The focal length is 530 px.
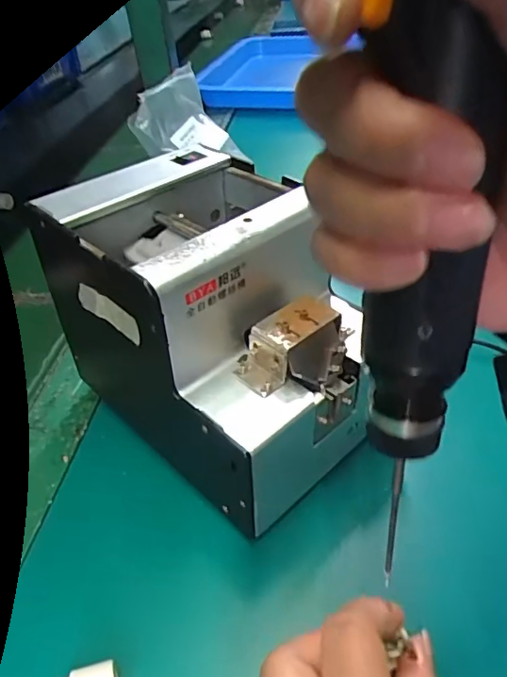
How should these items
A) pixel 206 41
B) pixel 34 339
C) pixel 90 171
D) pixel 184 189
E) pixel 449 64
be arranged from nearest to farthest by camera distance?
pixel 449 64
pixel 184 189
pixel 34 339
pixel 90 171
pixel 206 41

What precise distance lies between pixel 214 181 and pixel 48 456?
208 millimetres

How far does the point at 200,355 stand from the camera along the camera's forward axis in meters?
0.29

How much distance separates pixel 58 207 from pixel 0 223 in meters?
0.46

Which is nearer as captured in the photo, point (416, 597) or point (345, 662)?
point (345, 662)

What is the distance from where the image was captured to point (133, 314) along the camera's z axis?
25.8 cm

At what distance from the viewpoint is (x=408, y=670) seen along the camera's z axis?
0.690 ft

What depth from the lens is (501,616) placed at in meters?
0.26

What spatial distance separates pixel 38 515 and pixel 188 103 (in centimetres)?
48.5

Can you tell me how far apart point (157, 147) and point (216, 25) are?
1.31 metres

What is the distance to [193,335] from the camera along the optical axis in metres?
0.28

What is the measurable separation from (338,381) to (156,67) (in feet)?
1.58

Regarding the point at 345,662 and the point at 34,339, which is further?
the point at 34,339

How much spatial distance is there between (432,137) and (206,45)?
144.3 centimetres

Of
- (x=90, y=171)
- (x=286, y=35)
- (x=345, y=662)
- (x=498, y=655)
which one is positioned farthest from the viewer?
(x=286, y=35)

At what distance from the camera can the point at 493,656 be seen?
0.26 metres

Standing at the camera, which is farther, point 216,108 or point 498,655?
point 216,108

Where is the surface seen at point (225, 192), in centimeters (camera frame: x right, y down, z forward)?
(-1.8, -9.5, 34.5)

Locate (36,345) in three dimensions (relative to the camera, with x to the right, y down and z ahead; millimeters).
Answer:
(-227, 7, 551)

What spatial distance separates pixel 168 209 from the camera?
319 mm

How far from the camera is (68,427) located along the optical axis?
14.32 inches

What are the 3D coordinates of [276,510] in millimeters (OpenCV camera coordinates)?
(13, 98, 301)

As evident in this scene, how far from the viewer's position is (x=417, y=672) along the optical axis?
0.21 m
